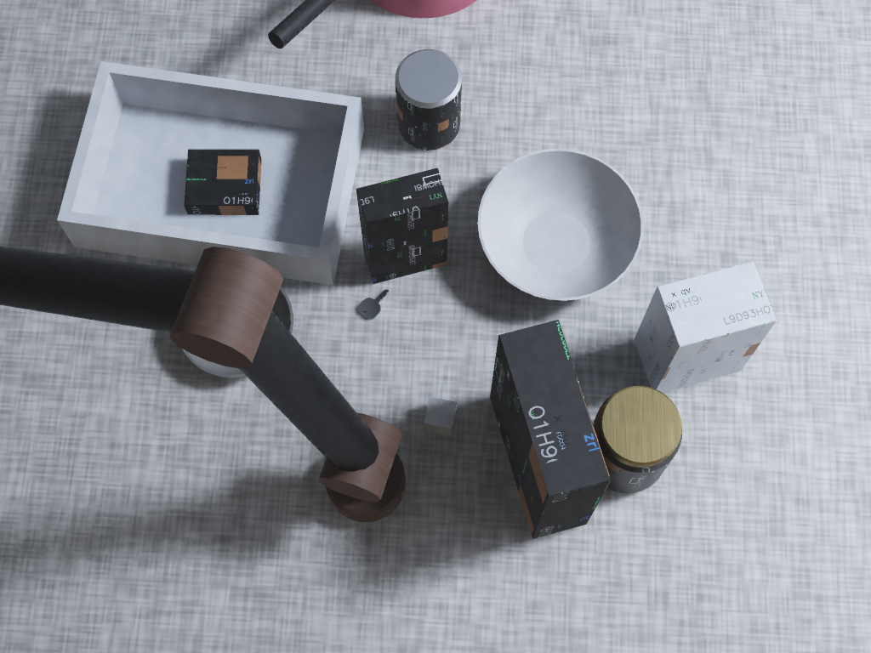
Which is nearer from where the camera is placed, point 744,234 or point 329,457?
point 329,457

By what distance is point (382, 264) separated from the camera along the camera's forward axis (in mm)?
1461

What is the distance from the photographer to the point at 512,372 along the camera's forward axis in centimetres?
125.8

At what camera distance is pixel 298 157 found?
5.116 feet

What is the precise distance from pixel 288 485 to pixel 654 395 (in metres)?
0.401

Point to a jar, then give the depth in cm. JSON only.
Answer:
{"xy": [637, 437], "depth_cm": 132.6}

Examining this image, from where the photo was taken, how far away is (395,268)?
58.40 inches

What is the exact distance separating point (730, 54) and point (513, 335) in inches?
21.82

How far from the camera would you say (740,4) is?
1.634 meters

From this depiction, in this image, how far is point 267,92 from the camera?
1.507m

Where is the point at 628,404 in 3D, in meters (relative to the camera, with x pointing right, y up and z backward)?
(0.193, -0.078, -1.337)

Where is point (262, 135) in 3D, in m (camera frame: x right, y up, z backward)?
(-0.203, 0.224, -1.569)

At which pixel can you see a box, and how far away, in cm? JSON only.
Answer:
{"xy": [223, 182], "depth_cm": 152.0}

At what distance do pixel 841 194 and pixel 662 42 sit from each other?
0.281 meters

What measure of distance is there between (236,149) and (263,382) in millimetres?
563

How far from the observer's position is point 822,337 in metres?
1.489

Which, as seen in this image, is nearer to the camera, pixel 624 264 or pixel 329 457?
pixel 329 457

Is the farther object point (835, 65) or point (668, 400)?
point (835, 65)

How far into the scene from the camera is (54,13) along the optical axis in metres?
1.628
